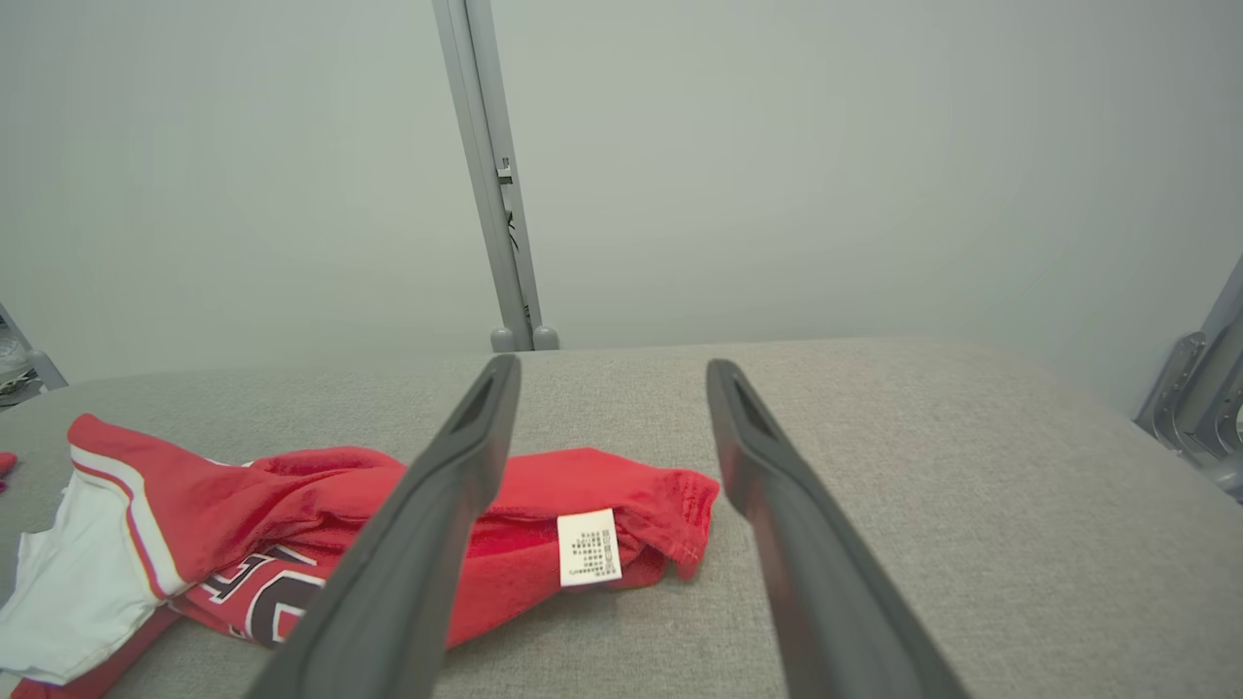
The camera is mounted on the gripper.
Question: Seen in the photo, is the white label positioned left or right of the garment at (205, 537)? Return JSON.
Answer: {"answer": "right"}

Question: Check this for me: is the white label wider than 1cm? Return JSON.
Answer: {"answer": true}

